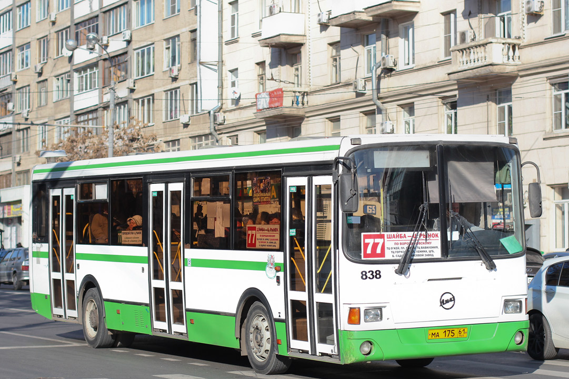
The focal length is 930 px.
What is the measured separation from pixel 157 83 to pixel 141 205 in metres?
36.5

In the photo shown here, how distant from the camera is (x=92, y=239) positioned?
1541 cm

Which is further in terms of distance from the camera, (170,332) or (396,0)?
(396,0)

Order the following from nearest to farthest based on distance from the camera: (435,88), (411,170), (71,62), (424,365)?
(411,170)
(424,365)
(435,88)
(71,62)

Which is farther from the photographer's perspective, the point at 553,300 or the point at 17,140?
the point at 17,140

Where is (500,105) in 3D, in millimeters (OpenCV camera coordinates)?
(6960, -2708, 29822)

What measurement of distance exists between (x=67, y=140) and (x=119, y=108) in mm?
4849

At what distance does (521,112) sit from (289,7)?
1420cm

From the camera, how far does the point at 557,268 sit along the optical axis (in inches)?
535

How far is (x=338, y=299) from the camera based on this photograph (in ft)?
33.8

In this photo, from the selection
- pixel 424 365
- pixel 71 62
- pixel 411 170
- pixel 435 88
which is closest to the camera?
pixel 411 170

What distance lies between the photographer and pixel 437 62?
31.9m

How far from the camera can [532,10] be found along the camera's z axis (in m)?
28.0

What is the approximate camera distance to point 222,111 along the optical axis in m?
44.7

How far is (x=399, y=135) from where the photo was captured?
1055 cm

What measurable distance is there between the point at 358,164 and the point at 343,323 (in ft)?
5.83

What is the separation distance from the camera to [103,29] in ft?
183

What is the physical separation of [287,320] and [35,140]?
5675cm

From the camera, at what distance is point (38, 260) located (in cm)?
1704

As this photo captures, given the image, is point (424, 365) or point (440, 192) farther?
point (424, 365)

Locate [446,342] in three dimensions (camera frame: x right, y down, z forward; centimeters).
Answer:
(182, 172, 1043)

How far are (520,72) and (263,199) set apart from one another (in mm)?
19027

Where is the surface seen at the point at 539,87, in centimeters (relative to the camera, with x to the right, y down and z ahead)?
(778, -312, 2819)
